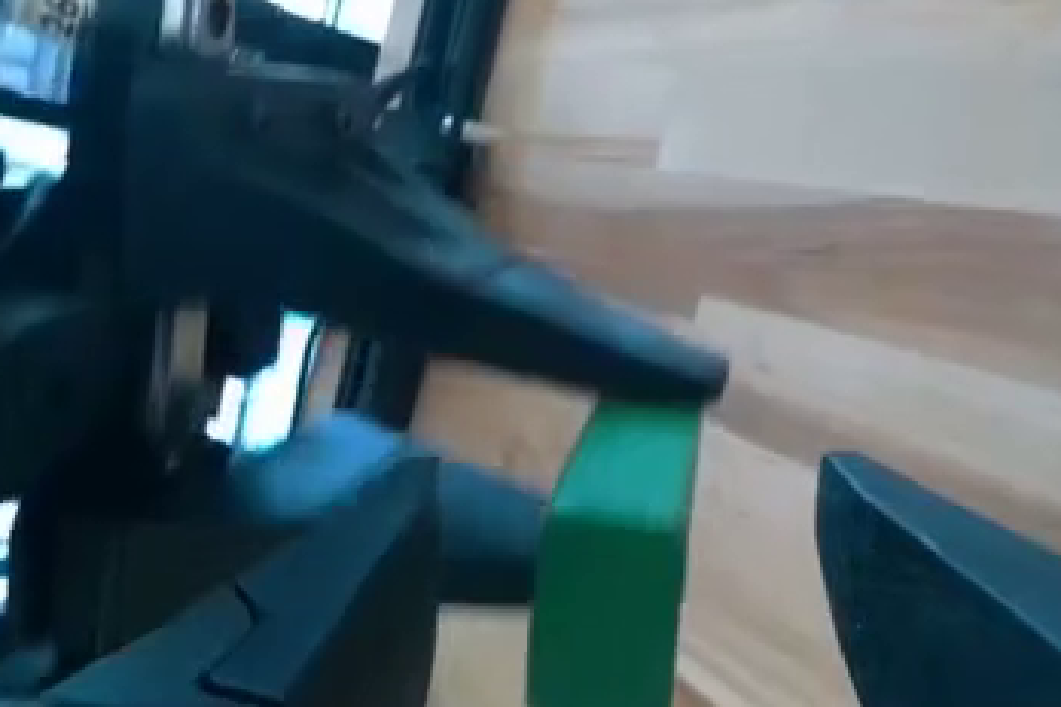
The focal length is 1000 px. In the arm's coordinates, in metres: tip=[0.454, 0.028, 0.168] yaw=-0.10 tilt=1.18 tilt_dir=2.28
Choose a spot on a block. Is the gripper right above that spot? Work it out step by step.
Block: at (617, 562)
Going straight down, the gripper lands at: (645, 496)
Offset right in the picture: about 0.001 m
Offset up in the picture: about -0.007 m
Picture right, in the arm's axes = (cos(yaw), sin(yaw)) = (cos(-0.10), sin(-0.10)) = (0.995, -0.100)
Picture up, in the arm's axes = (-sin(yaw), cos(yaw)) = (0.100, 0.995)
Move = offset right * picture right + offset up * picture up = 0.001 * (0.995, -0.100) + (-0.007) * (0.100, 0.995) = (0.000, -0.007) m
New position = tip + move = (0.454, 0.028) + (0.000, -0.007) = (0.454, 0.021) m
Distance to move = sqrt(0.000^2 + (-0.007)^2) = 0.007 m
Lined up (within 0.02 m)? 0.007 < 0.02, so yes
